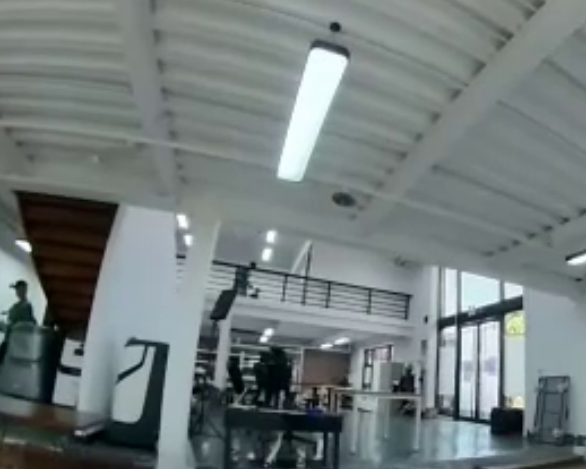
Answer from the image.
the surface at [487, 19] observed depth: 1.451 meters
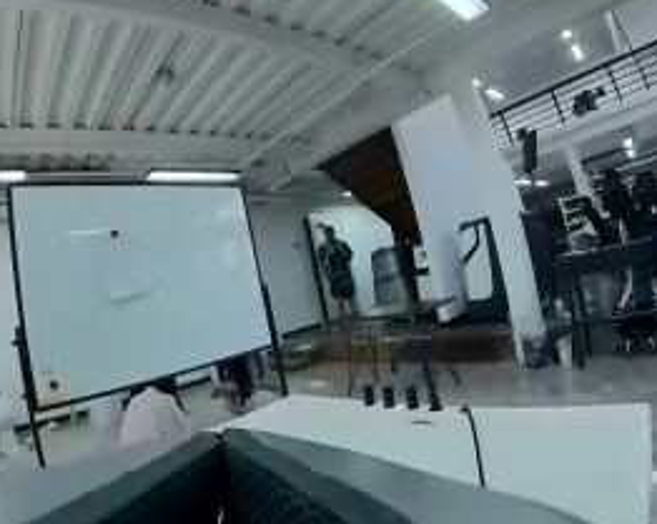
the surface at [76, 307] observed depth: 1.248 meters
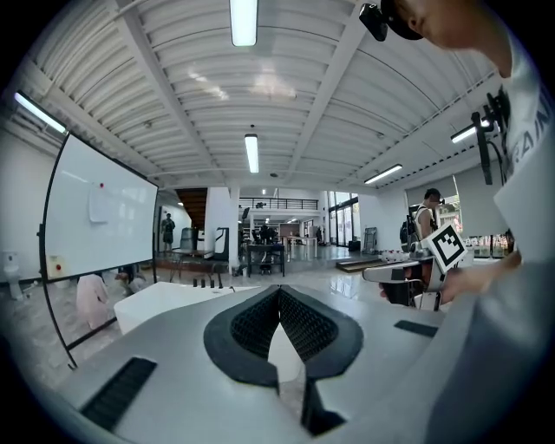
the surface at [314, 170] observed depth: 3.456 meters
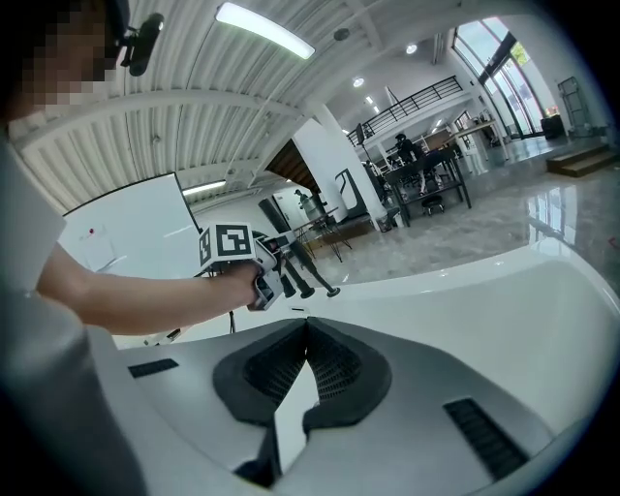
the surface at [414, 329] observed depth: 0.258 meters
